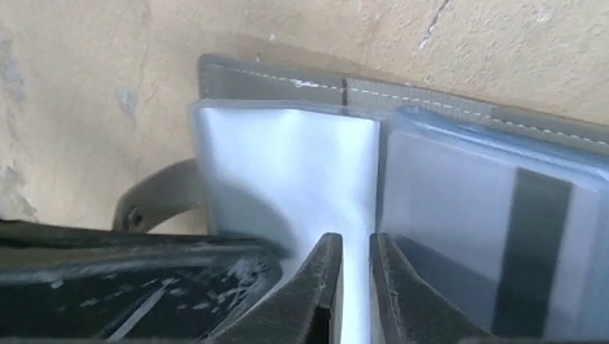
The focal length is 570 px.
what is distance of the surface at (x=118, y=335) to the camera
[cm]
16.0 cm
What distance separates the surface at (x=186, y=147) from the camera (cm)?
22.6 cm
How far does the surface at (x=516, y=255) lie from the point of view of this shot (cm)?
12.6 cm
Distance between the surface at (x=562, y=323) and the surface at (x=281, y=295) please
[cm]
6.8 cm
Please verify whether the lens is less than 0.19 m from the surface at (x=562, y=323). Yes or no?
yes
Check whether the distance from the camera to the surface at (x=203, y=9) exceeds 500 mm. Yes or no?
no
